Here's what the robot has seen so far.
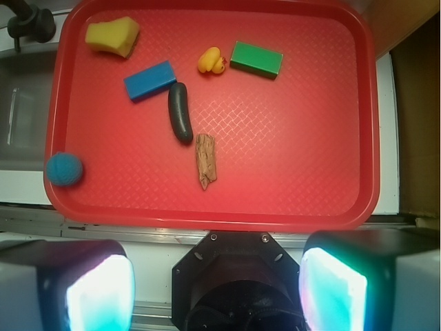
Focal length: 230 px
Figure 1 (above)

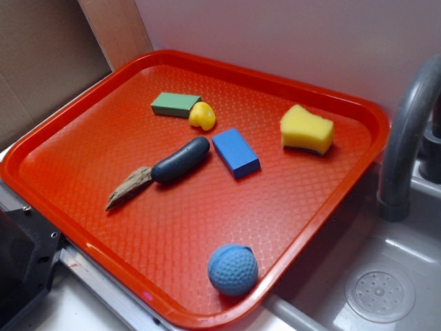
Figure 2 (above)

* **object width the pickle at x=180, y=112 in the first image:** 0.023 meters
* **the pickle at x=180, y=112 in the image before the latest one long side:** 0.077 meters
